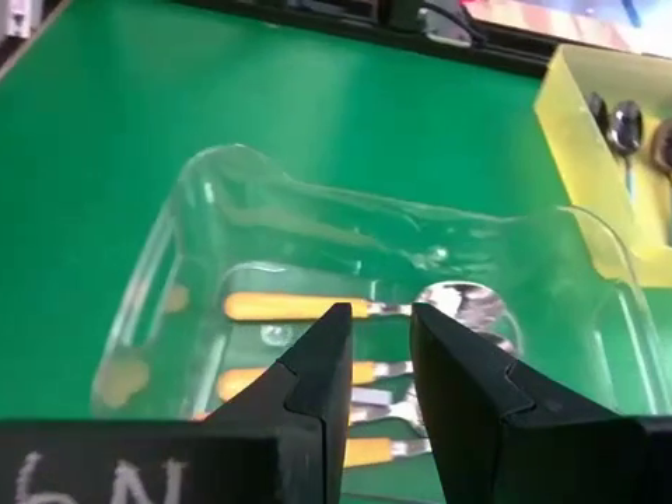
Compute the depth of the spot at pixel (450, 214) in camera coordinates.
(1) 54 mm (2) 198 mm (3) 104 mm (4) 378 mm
4
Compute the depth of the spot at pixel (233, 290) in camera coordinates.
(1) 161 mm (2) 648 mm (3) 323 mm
3
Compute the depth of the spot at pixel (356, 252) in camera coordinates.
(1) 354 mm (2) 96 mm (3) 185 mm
1
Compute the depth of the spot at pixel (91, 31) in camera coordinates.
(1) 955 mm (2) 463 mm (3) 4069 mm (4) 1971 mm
2
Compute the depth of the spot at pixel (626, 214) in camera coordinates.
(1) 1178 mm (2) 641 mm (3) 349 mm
3
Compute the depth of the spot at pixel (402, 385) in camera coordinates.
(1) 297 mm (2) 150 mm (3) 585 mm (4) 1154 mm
1
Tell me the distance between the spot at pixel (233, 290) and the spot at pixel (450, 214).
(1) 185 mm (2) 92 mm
1
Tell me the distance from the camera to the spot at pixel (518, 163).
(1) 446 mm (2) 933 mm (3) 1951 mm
1
